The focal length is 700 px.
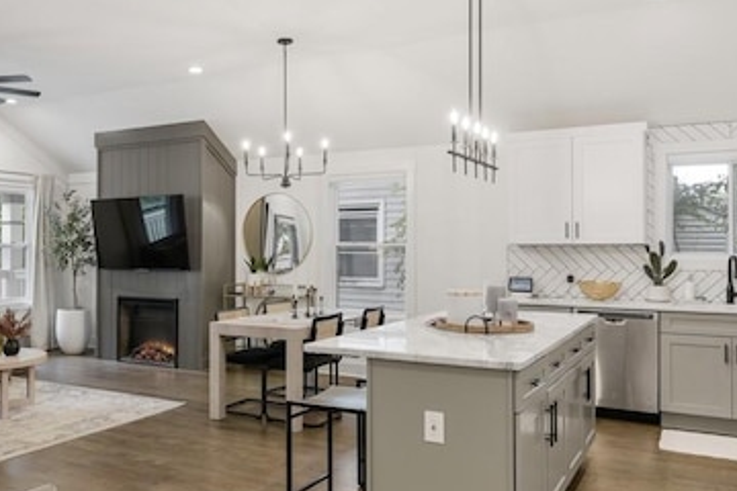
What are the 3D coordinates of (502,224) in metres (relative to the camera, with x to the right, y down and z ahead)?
(1.23, -0.20, 6.85)

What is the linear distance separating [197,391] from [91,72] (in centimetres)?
329

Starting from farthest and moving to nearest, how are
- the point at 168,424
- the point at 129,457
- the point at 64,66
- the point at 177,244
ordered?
1. the point at 177,244
2. the point at 64,66
3. the point at 168,424
4. the point at 129,457

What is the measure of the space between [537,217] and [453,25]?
1.93m

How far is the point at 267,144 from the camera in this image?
7848mm

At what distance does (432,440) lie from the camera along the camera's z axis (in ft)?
9.87

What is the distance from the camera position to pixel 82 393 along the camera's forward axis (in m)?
6.24

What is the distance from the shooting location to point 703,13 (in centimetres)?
517

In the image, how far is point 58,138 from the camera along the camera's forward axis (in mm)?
8491

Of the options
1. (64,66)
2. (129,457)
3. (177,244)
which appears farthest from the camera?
(177,244)

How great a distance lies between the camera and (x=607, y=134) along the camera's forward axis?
6.19 meters

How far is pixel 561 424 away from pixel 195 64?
14.8 feet

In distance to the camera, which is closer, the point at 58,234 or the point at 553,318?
the point at 553,318

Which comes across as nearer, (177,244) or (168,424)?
(168,424)

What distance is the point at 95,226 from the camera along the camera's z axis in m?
8.07

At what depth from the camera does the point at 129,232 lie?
795cm

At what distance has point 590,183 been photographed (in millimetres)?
6274

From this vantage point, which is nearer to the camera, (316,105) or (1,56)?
(1,56)

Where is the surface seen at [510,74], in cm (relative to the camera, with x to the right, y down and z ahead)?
(115, -142, 605)

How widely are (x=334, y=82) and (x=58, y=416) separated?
3.84 m

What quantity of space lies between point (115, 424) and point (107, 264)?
3324 mm

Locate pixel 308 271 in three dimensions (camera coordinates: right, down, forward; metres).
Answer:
(-0.70, 0.29, 7.84)

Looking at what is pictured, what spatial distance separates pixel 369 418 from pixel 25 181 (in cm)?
717
